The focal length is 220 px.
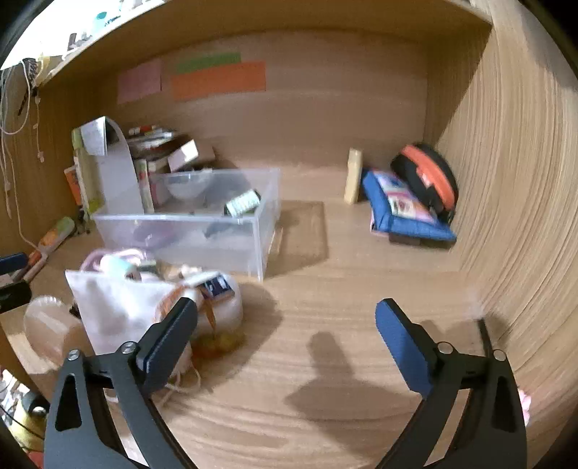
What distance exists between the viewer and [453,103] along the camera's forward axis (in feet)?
0.727

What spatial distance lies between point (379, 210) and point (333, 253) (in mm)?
84

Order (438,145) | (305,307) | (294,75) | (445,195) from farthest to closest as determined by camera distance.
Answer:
1. (294,75)
2. (438,145)
3. (445,195)
4. (305,307)

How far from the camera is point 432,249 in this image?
28.7 cm

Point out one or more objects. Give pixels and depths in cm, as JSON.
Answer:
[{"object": "small dark bottle", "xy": [243, 202], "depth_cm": 29.2}, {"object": "white pouch", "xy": [116, 307], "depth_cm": 11.9}, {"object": "blue pencil case", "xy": [405, 213], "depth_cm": 26.4}, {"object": "orange-rimmed round case", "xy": [426, 180], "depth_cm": 25.6}]

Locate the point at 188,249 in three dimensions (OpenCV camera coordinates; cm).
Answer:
(-11.0, 1.0, 23.8)

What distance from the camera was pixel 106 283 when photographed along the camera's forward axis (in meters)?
0.120

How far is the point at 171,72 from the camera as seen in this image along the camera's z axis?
1.084 feet

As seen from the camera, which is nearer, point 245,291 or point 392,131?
point 245,291

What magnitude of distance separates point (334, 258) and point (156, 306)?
21.0 centimetres

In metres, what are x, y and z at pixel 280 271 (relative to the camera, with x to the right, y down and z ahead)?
(-0.005, 0.037, 0.257)

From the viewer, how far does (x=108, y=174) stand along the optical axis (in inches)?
13.48

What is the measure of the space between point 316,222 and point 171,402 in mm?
309

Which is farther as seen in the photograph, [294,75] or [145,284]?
[294,75]

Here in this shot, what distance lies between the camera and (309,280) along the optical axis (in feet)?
0.800

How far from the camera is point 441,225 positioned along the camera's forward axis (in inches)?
10.31

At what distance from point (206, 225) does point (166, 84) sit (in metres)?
0.394

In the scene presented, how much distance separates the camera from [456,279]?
0.231 metres
